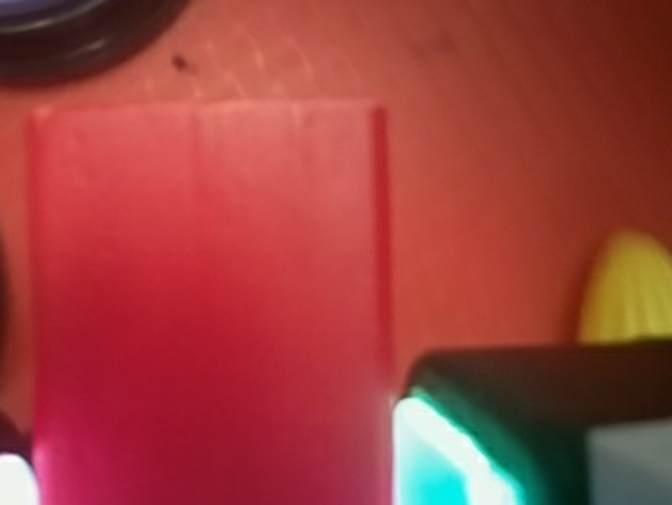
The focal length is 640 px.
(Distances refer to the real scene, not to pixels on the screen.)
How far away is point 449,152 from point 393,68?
24mm

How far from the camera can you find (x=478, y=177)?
15.8 cm

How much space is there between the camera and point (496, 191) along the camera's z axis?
159 mm

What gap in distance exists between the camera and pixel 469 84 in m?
0.156

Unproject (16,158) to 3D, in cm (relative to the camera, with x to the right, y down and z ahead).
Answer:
(-7.2, -2.1, 13.5)

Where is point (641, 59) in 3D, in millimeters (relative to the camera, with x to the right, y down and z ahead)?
(75, -47, 165)

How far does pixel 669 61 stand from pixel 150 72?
0.127 m

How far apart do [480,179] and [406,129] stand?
22 mm

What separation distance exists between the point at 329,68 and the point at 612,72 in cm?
7.0

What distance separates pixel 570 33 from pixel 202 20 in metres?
0.088

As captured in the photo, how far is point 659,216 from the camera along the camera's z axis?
16.9cm

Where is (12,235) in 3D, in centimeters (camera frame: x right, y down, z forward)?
(-7.3, -0.3, 13.6)

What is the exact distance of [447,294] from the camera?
0.512ft

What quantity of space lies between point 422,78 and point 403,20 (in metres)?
0.014

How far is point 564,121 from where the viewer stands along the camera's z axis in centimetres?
16.2

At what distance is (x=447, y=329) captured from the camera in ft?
0.510

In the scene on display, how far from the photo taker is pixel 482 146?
15.8 cm

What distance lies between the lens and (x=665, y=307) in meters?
0.155
